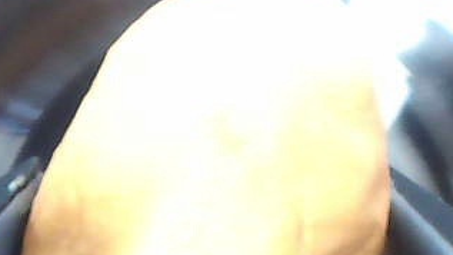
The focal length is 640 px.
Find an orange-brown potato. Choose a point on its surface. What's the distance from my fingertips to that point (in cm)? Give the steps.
Where the fingertips would meet: at (201, 175), depth ~ 13.4 cm
Orange-brown potato: at (213, 199), depth ~ 9.6 cm
Ahead = object depth - fingertip depth = 9.6 - 13.4 = -3.8 cm
Right of the fingertips ~ 0.2 cm
Down from the fingertips ~ -0.4 cm
Straight-line distance = sqrt(ahead**2 + right**2 + down**2) = sqrt((-3.8)**2 + 0.2**2 + (-0.4)**2) = 3.8 cm
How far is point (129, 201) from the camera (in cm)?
9.8
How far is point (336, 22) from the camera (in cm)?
11.7
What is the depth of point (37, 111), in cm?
22.7
